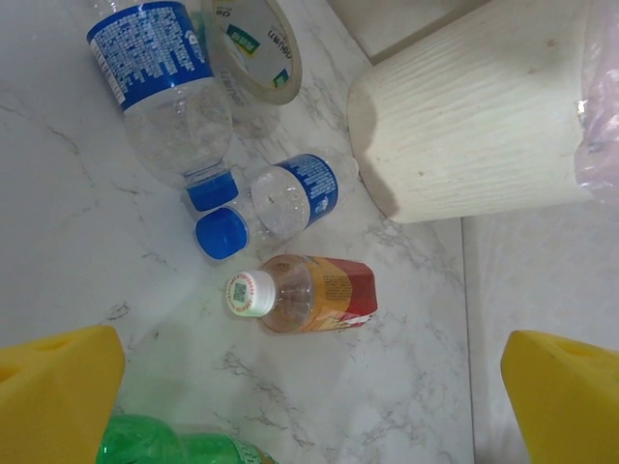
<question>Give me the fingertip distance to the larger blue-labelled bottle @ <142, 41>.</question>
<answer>Around 180mm, I'd say.</answer>
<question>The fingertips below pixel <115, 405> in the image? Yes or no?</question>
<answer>No.</answer>
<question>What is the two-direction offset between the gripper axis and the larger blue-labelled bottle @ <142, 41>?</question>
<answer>You'd move 88mm left and 63mm up.</answer>
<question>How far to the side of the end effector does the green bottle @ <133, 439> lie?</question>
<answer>My estimate is 76mm left.</answer>
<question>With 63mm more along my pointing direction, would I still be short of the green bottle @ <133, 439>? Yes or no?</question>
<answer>no</answer>
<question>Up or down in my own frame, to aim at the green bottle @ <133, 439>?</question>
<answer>In the picture, down.</answer>
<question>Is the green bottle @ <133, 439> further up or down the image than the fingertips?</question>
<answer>The green bottle @ <133, 439> is further down in the image.</answer>
